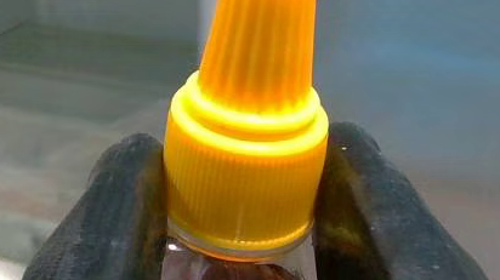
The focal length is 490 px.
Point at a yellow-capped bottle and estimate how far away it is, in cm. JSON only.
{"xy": [246, 133], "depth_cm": 7.2}
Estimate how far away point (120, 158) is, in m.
0.08
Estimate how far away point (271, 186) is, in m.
0.07
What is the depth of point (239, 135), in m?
0.07
